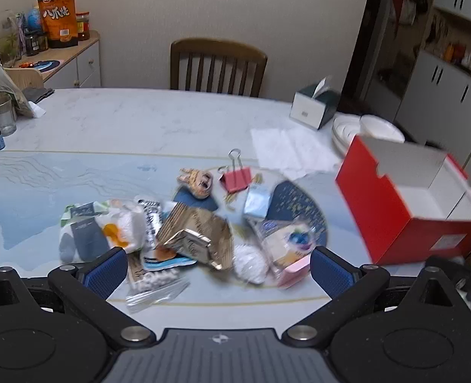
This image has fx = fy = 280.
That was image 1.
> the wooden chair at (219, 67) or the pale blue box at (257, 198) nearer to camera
The pale blue box
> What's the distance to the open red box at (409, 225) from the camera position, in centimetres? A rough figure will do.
33 cm
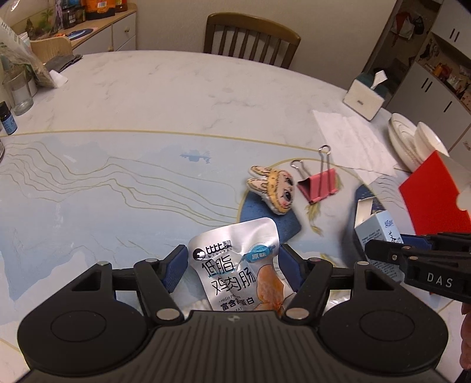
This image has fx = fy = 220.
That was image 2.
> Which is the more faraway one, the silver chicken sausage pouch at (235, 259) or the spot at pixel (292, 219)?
The spot at pixel (292, 219)
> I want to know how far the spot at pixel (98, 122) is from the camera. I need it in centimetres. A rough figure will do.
27 cm
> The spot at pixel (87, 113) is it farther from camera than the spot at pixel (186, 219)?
Yep
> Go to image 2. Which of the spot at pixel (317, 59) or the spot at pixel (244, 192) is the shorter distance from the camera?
The spot at pixel (244, 192)
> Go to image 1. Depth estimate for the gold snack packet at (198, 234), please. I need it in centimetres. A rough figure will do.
33 cm
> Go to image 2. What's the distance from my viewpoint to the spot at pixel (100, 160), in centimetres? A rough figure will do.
23 cm
